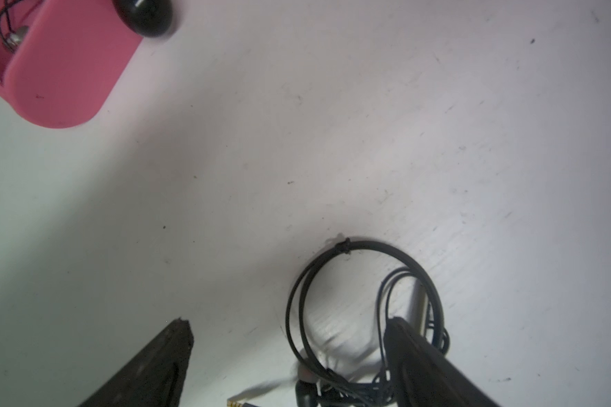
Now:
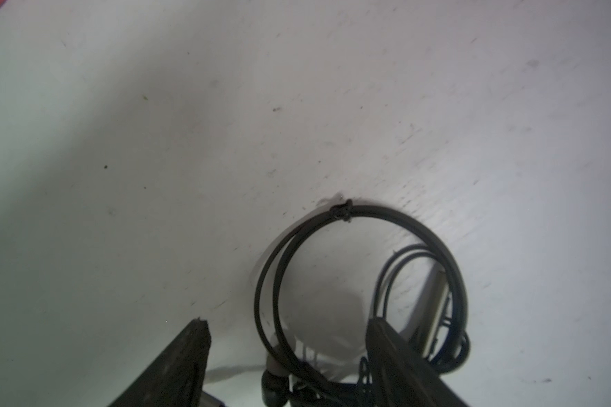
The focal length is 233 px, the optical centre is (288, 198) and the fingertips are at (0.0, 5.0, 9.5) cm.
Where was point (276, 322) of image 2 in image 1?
[303, 339]
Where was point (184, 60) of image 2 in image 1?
[224, 151]
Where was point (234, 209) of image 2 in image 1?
[263, 253]
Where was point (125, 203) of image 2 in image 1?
[178, 254]
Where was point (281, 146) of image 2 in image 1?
[294, 207]
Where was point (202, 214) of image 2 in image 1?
[238, 259]
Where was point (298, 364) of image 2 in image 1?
[323, 370]
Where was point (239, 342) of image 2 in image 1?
[270, 360]
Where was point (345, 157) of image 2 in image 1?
[341, 214]
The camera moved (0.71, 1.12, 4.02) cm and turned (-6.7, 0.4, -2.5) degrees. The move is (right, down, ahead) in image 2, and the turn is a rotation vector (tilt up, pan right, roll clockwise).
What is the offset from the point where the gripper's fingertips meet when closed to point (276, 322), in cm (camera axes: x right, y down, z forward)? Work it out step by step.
Match in image 1: (303, 339)
Lens distortion: small, but non-square pixels can throw off triangulation
Depth ≈ 10.8 cm
Right of the camera ≈ -0.6 cm
Down from the camera ≈ 5.4 cm
Offset = (right, down, depth) - fingertips = (-0.6, 5.4, 10.8) - (0.0, 5.0, 9.5) = (-0.6, 0.4, 1.3) cm
Between the fingers? maybe
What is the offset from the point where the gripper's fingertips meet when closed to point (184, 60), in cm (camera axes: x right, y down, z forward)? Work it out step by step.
Match in image 1: (224, 151)
Lens distortion: small
With the camera's turn undone = (224, 151) rotated by (6.7, -0.4, 2.5) degrees = (223, 119)
Disparity in y = 119 - 60 = 59 px
Pixels from centre = 119 - 198 = -79 px
Depth = (focal length · move down - pixels from centre · move ahead) / disparity = (233 · 1.12 - (-79) · 4.02) / 59 = (260.96 - (-317.58)) / 59 = 578.54 / 59 = 9.8 cm
Right of the camera ≈ -4.4 cm
Down from the camera ≈ -5.4 cm
Offset = (right, down, depth) - fingertips = (-4.4, -5.4, 9.8) - (0.0, 5.0, 9.5) = (-4.4, -10.4, 0.3) cm
Between the fingers? no
